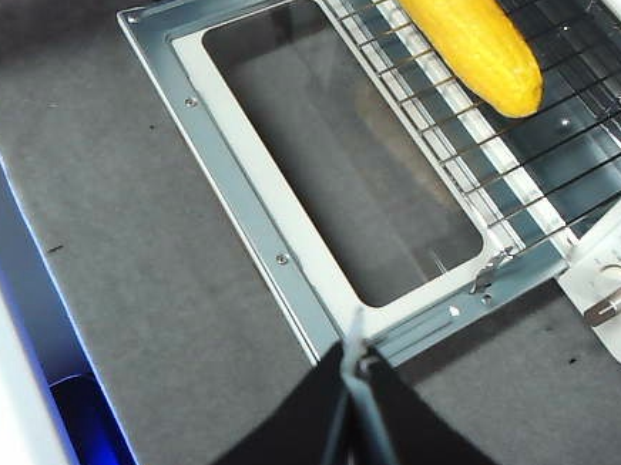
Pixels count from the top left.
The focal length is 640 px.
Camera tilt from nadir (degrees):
24°
